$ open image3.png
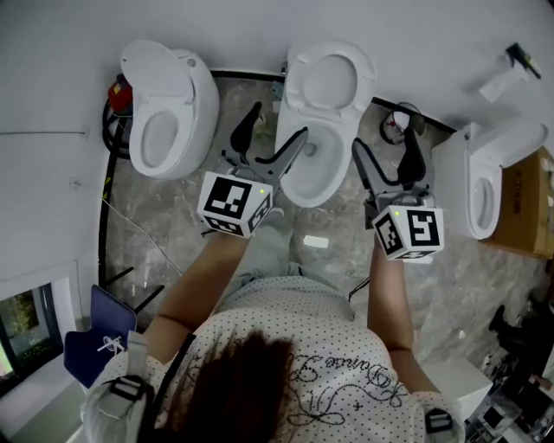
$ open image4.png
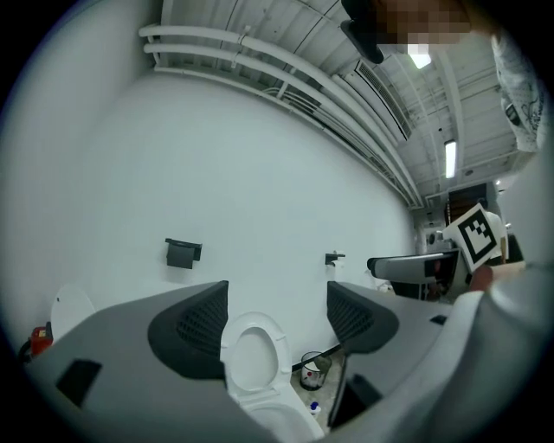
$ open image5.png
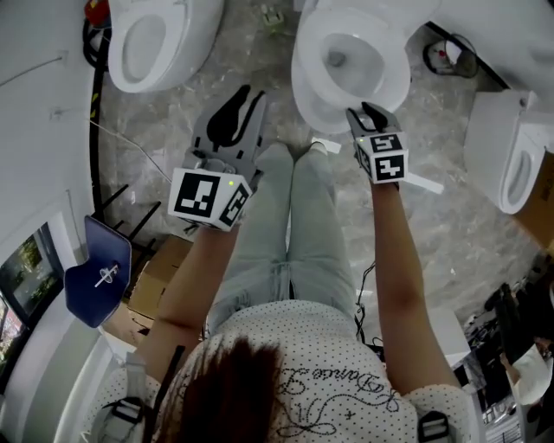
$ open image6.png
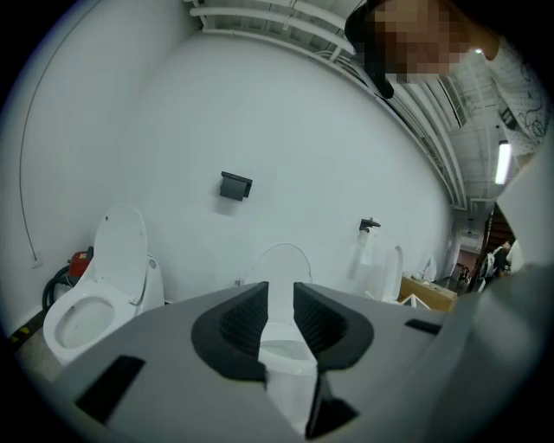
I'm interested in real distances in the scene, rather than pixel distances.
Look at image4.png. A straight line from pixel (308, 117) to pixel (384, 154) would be 132.5 cm long.
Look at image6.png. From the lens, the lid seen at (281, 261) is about 60.4 cm away.
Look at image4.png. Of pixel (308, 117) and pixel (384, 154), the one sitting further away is pixel (384, 154).
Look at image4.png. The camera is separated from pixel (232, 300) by 69.3 cm.
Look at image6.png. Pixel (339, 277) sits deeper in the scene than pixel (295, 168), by 20.2 cm.
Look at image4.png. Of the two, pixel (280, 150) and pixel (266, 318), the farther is pixel (280, 150).
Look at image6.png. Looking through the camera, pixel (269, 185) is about 82.1 cm away.
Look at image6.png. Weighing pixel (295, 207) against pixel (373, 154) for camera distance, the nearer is pixel (295, 207).
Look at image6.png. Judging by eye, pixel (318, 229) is 94.0 cm from the camera.
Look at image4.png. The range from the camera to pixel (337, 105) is 105.9 cm.
